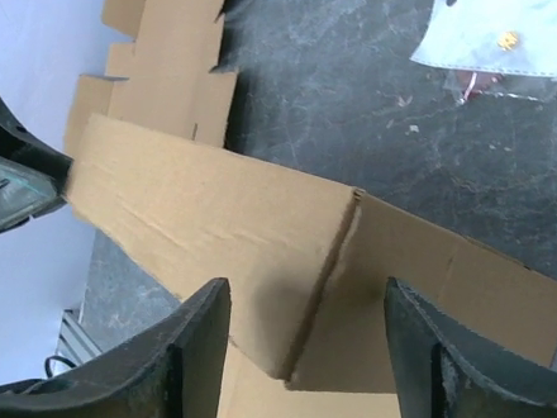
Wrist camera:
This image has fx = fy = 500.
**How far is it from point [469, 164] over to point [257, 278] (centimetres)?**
20.0 centimetres.

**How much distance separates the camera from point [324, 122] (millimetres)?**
426 millimetres.

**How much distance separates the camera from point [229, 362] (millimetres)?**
482 millimetres.

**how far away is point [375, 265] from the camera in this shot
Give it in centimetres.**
15.6 centimetres.

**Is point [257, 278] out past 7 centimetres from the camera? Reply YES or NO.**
YES.

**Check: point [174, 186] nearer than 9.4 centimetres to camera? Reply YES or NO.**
NO.

